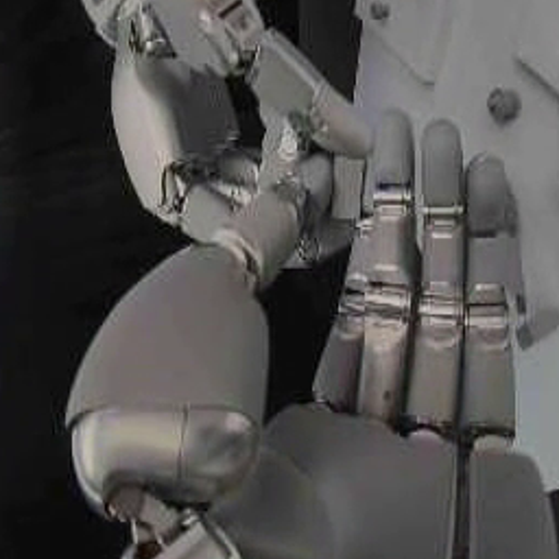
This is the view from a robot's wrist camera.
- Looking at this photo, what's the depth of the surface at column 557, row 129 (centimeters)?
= 9.9
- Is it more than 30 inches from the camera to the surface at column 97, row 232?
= Yes.
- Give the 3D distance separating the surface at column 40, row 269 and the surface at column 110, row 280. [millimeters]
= 389
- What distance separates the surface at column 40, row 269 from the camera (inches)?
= 39.5
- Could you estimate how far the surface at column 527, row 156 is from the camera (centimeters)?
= 12.3
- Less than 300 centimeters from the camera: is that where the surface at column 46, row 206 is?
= Yes.
